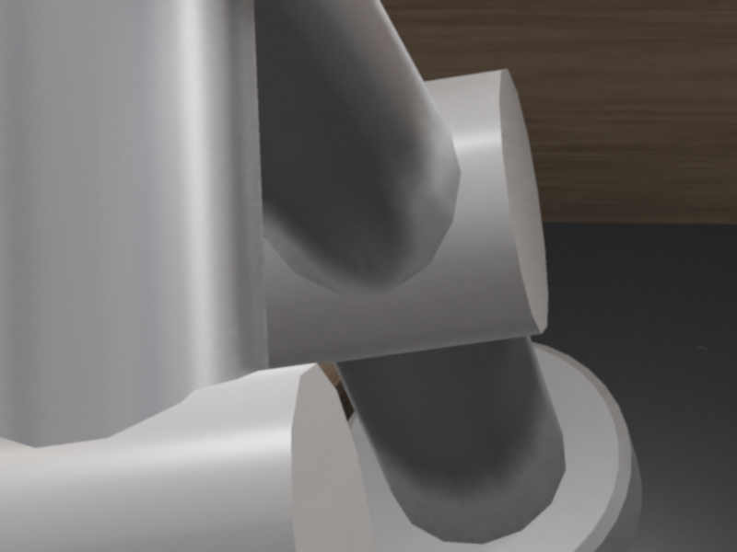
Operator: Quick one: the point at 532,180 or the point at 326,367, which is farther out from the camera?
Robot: point at 326,367
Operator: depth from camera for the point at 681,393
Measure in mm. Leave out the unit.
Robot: 1117
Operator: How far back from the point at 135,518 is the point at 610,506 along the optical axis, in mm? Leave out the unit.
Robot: 497
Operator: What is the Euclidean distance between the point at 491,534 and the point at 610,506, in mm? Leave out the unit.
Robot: 44
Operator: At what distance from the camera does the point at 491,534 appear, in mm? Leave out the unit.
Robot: 1057
